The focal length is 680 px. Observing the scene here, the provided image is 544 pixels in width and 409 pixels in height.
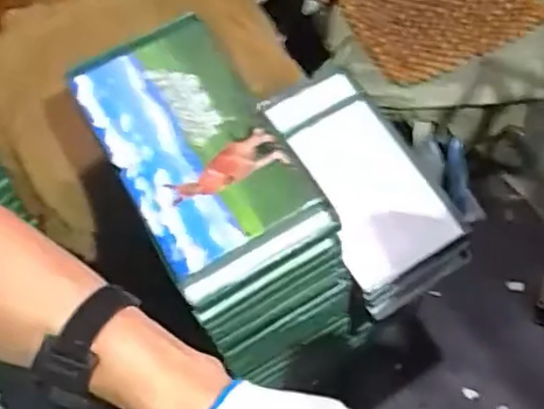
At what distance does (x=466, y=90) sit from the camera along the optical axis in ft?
4.577

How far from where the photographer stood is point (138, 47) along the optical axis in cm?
95.1

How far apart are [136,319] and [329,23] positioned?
1.199 m

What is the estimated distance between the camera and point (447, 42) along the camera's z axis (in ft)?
4.810

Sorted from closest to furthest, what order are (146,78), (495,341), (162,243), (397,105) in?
(162,243), (146,78), (397,105), (495,341)

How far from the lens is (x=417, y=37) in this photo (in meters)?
1.477

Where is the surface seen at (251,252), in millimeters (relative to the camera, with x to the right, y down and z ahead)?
(-23, 59, 844)

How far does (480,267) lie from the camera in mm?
1657

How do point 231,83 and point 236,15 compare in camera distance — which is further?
point 236,15

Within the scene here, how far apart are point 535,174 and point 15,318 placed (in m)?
1.681

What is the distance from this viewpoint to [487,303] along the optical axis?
1611 mm

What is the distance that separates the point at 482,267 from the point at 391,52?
0.590m

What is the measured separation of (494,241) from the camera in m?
1.645

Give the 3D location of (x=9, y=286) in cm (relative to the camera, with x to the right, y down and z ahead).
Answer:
(-15.6, 5.0, 44.1)

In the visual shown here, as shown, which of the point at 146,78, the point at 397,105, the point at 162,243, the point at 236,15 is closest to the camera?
the point at 162,243

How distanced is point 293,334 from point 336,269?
5.51 inches

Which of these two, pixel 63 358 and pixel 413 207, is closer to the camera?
pixel 63 358

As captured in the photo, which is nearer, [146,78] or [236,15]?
[146,78]

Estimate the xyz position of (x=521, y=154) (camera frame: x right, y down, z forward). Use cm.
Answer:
(72.1, -14.4, 190.0)

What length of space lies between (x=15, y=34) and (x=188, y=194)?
728 millimetres

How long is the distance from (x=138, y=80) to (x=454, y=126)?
825 mm

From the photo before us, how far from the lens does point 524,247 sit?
160.7cm

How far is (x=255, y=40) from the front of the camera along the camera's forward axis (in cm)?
123.7
